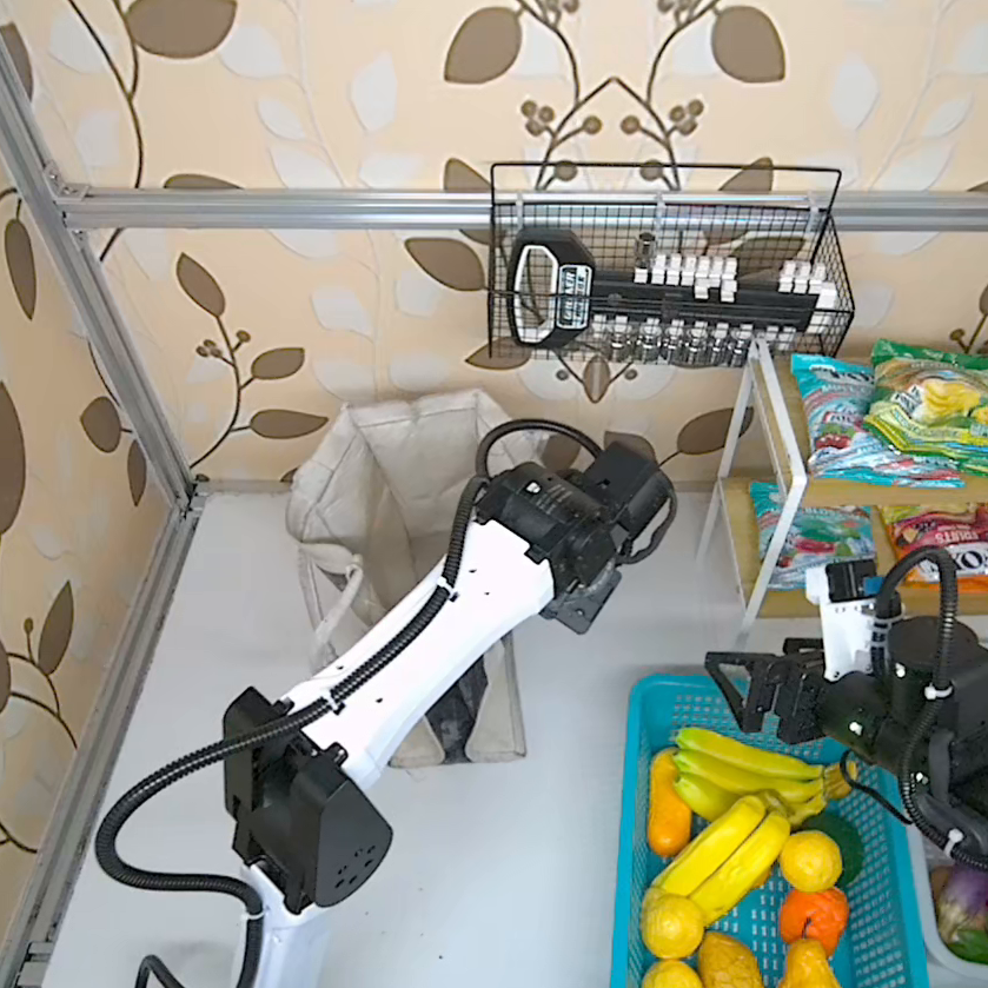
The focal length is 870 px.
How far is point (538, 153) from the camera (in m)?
0.90
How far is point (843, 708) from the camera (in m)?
0.66
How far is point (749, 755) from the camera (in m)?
0.91
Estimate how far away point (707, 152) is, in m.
0.90
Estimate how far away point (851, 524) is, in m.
0.94
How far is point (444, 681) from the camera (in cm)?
53.9
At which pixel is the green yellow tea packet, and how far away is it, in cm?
(928, 402), 75.7 cm
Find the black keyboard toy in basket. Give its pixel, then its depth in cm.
(675, 302), 84.5 cm
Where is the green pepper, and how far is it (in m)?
(986, 943), 0.775 m
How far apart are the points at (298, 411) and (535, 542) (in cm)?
71.7
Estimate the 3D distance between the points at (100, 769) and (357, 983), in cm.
37.6
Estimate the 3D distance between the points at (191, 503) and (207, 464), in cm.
6.1
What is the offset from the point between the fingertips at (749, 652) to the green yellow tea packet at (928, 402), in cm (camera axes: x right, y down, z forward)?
15.3, -22.0, -1.5
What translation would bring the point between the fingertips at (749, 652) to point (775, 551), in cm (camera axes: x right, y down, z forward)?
3.4, -9.1, 4.0
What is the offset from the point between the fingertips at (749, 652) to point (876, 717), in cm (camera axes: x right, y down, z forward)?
6.3, 3.7, -12.8
